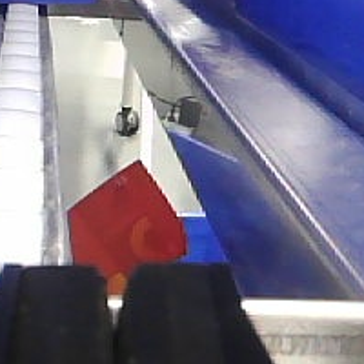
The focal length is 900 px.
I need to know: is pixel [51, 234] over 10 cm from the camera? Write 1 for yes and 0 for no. 1
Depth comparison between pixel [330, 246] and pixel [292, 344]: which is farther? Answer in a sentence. Pixel [330, 246] is deeper.
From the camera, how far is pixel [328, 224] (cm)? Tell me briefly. Roughly 29.1 cm.
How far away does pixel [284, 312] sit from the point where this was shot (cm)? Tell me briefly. Roughly 19.6 cm from the viewpoint.
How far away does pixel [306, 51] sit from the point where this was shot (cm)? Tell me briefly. Looks like 48.1 cm.
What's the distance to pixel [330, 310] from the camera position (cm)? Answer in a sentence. The depth is 19.8 cm.
